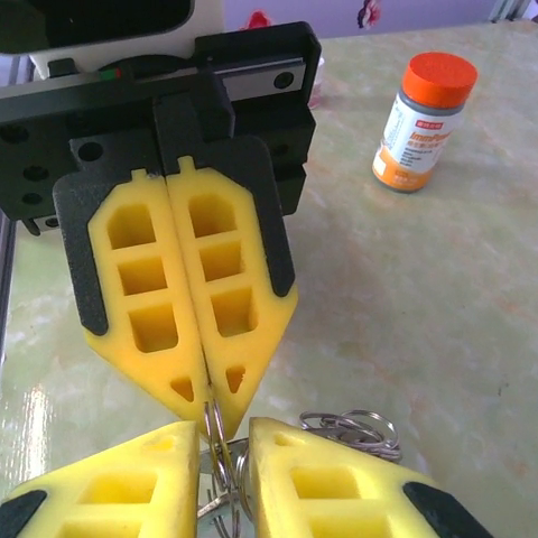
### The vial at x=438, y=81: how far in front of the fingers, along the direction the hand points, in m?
0.285

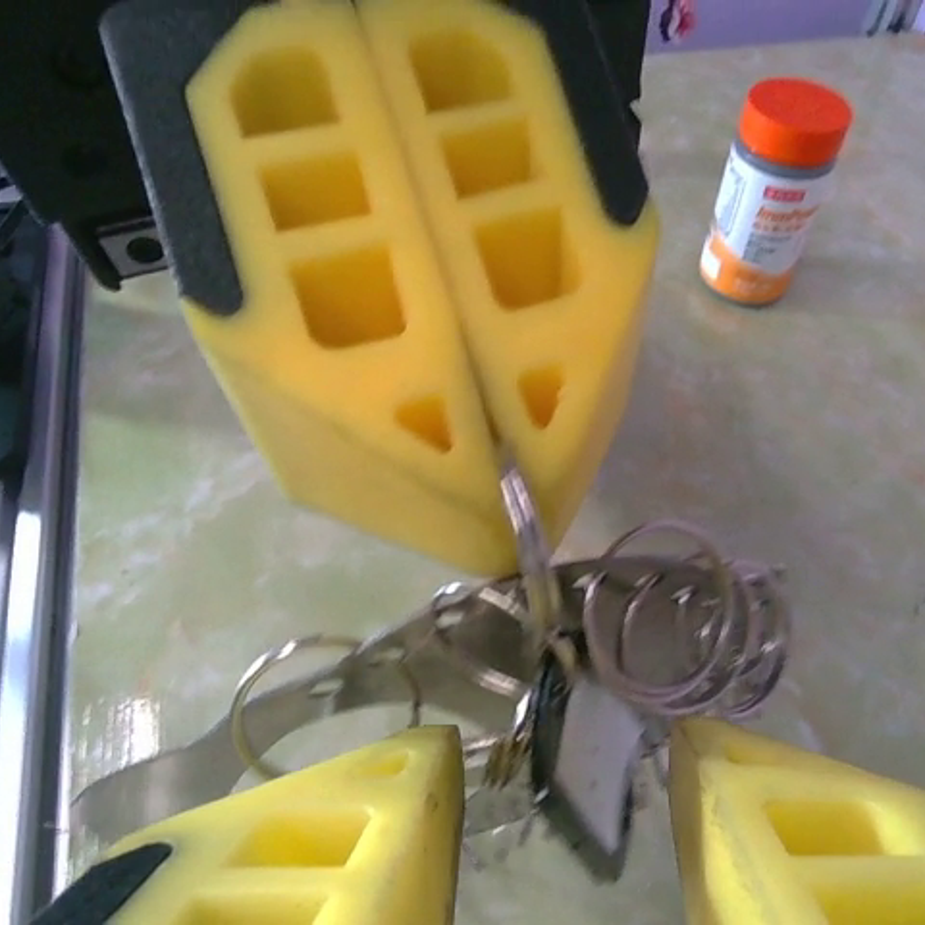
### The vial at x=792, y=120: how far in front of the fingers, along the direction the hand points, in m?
0.316

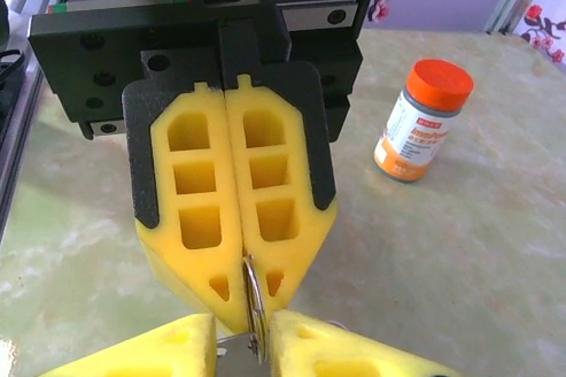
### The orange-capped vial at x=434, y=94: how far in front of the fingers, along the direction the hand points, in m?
0.284

